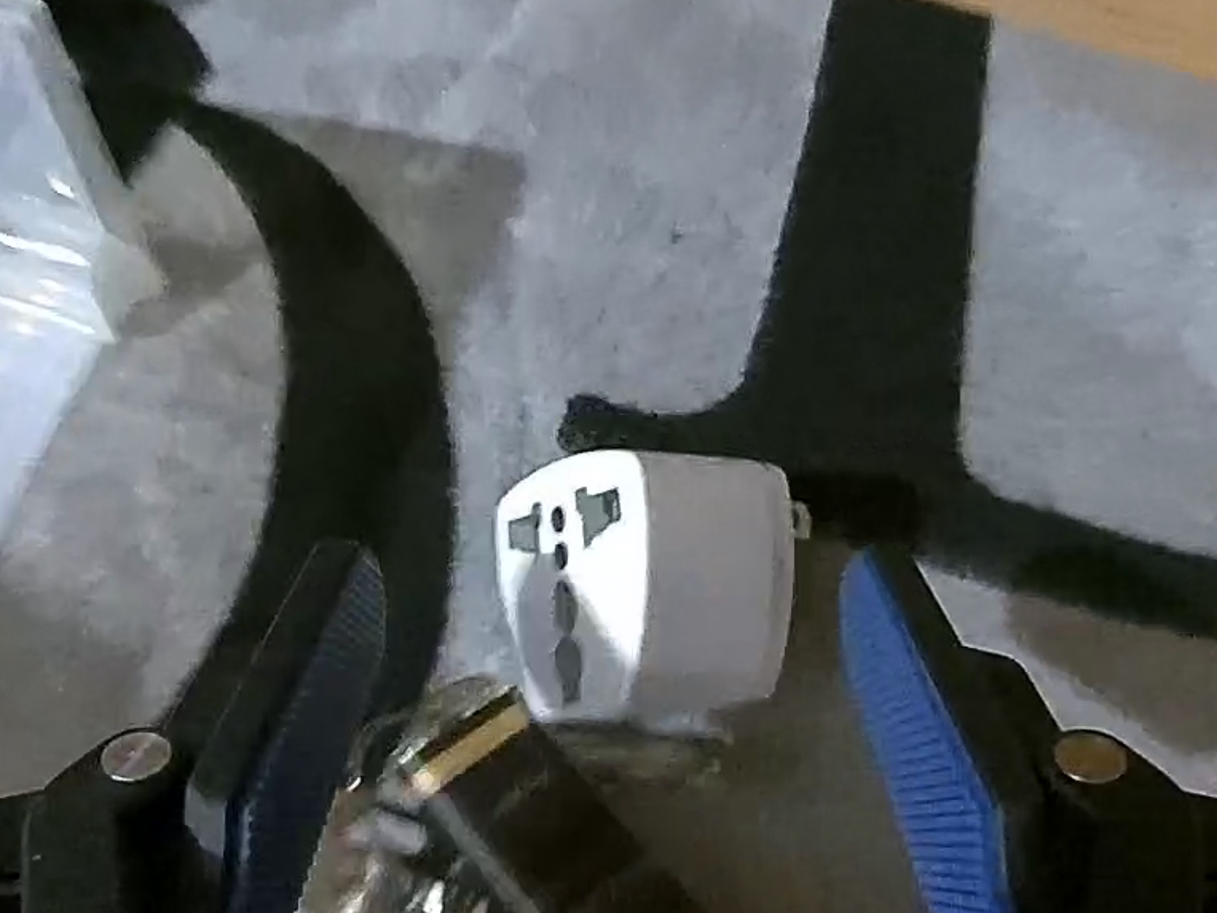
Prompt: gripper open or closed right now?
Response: The gripper is open.

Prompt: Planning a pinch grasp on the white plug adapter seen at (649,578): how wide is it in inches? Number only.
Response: 1.7

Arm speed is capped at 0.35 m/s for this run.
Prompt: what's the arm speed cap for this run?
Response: The arm speed cap is 0.35 m/s.

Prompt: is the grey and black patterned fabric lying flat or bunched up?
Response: It's lying flat.

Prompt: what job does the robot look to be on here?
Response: picking up a white plug adapter

